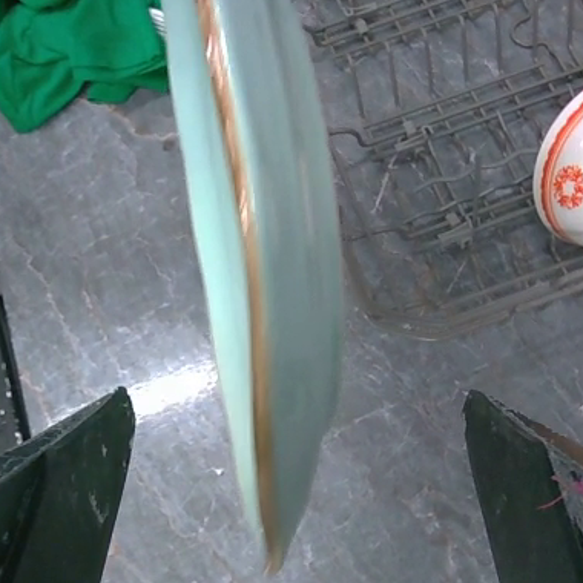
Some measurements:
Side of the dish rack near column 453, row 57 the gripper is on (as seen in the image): left
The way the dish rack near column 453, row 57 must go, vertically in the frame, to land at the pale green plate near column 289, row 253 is down.
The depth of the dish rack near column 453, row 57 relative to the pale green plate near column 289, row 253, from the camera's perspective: farther.
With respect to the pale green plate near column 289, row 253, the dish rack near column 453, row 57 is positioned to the right in the frame.
